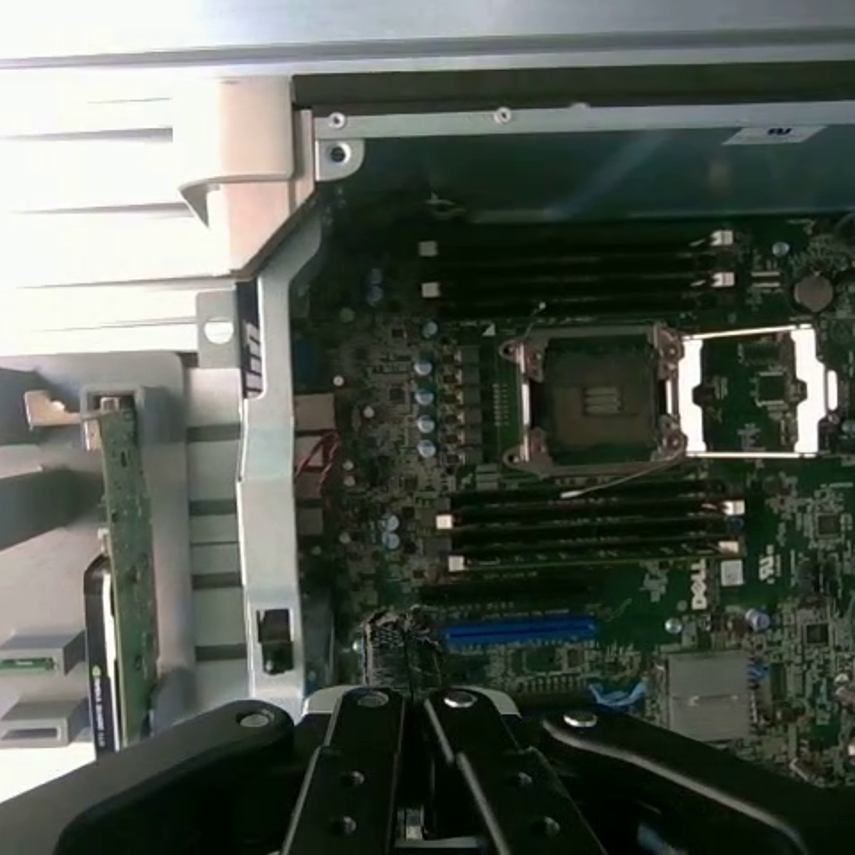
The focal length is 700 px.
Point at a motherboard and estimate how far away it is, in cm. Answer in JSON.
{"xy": [556, 538], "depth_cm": 36.1}
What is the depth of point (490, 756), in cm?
9.1
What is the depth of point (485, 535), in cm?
35.8
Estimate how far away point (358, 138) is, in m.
0.208
